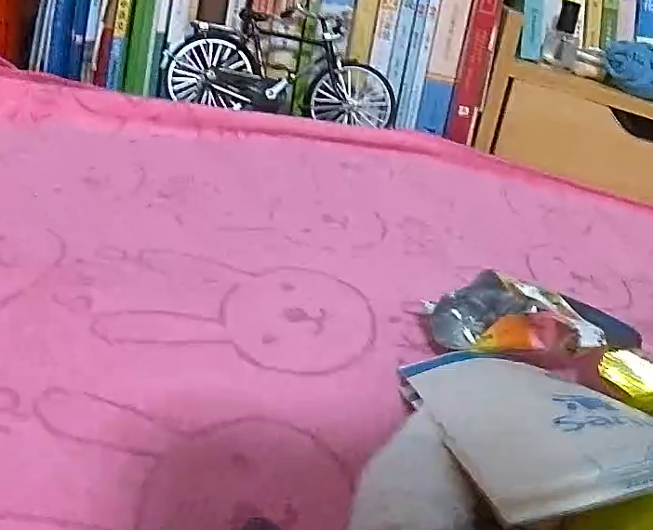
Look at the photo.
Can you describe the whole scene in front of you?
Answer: A pink fabric printed with outlined rabbit faces fills most of the view, with crumpled wrappers and a white packet with blue print lying on the right. Behind it, a black model bicycle stands in front of a row of colorful books. A light wooden unit with a few items on top is at the upper right.
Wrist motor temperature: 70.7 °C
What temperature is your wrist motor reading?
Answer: My wrist motor is reading 70.7 °C.
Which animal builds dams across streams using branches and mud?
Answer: The beaver.
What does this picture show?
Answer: It shows a pink cloth with rabbit drawings on it, some crumpled packaging on top, and a small model bicycle in front of a row of books.
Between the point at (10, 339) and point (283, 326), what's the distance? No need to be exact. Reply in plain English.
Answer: A string stretched from the point at (10, 339) to point (283, 326) would measure 0.10 meters.
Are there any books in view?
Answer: Yes, behind the bicycle.
